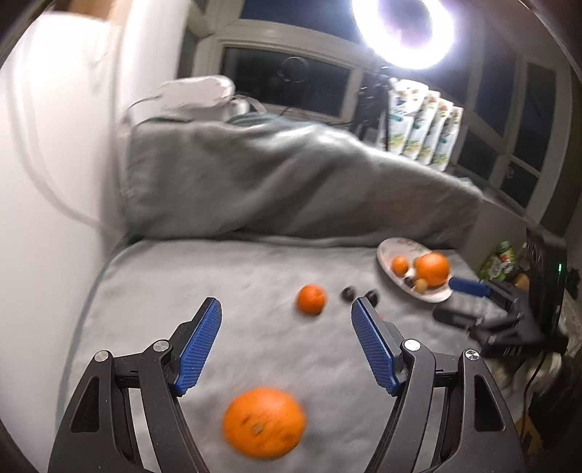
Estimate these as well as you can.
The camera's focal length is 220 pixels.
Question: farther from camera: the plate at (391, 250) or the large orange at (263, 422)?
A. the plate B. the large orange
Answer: A

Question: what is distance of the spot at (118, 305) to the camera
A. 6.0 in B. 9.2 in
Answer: B

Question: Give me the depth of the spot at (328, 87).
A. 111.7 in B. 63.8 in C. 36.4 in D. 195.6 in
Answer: C

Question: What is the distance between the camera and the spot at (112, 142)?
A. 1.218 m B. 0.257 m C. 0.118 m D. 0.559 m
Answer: B

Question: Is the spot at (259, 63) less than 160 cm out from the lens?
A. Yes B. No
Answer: A

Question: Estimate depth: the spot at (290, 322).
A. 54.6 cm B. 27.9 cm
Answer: B

